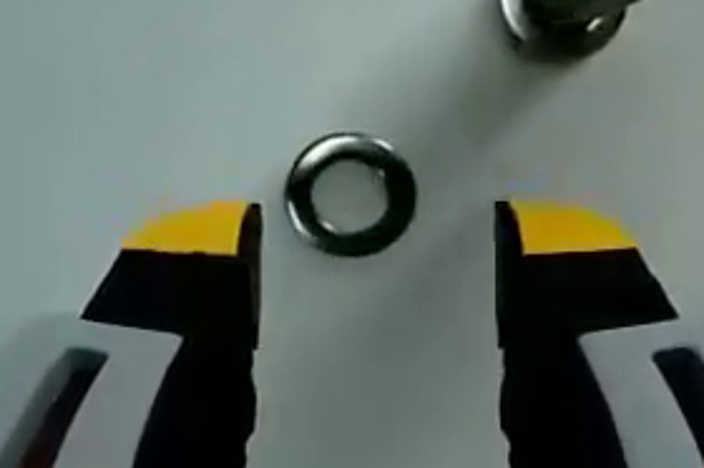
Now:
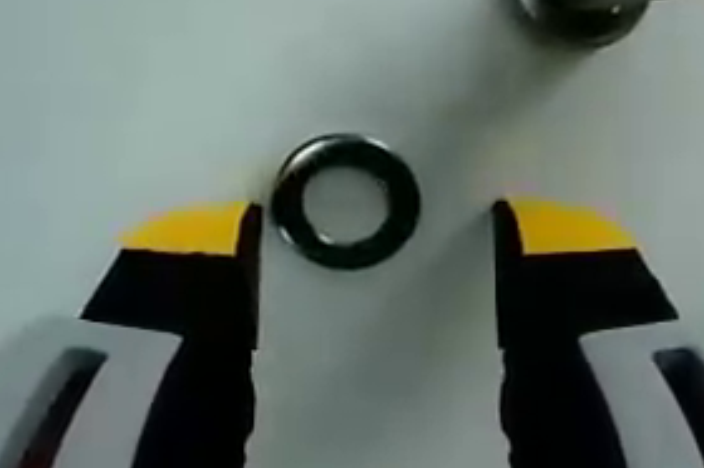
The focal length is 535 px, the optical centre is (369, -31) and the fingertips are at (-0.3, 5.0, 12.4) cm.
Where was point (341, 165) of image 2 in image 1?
[347, 160]
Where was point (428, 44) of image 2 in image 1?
[428, 55]
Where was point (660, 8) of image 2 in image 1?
[633, 22]
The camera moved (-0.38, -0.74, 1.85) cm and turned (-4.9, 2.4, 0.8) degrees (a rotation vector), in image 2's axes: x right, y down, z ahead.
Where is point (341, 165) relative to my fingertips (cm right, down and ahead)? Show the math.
Same point in image 1: (347, 160)
Lens distortion: small
With the camera's turn undone = (347, 160) rotated by (4.9, -2.4, -0.8) degrees = (328, 111)
Parallax in y = 111 − 165 = -54 px
Pixels from centre = 111 − (-31) = 142 px
Depth = (focal length × move down − pixels from centre × move ahead) ÷ parallax = (535 × (-0.74) − 142 × 1.85) ÷ (-54) = (-395.9 − 262.7) ÷ (-54) = -658.6 ÷ (-54) = 12.2 cm
Right of the camera ≈ -0.7 cm
Down from the camera ≈ 4.7 cm
Offset = (right, down, depth) − fingertips = (-0.7, 4.7, 12.2) − (-0.3, 5.0, 12.4) = (-0.4, -0.3, -0.2) cm
Is that point where the fingertips would close? yes
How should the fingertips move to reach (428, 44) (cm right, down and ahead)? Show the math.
Same point in image 1: (428, 55)
Lens distortion: small
With the camera's turn undone = (428, 55) rotated by (4.9, -2.4, -0.8) degrees = (406, 8)
Parallax in y = 8 − 44 = -36 px
Pixels from centre = 8 − (-31) = 39 px
Depth = (focal length × move down − pixels from centre × move ahead) ÷ parallax = (535 × (-0.74) − 39 × 1.85) ÷ (-36) = (-395.9 − 72.15) ÷ (-36) = -468.05 ÷ (-36) = 13.0 cm
Right of the camera = (x − centre x) × depth ÷ focal length = (428 − 369) × 13.0 ÷ 535 = 1.4 cm
Down from the camera = (y − centre y) × depth ÷ focal length = (44 − (-31)) × 13.0 ÷ 535 = 1.8 cm
Offset = (right, down, depth) − fingertips = (1.4, 1.8, 13.0) − (-0.3, 5.0, 12.4) = (1.7, -3.2, 0.6) cm
Is that point where the fingertips would close? no
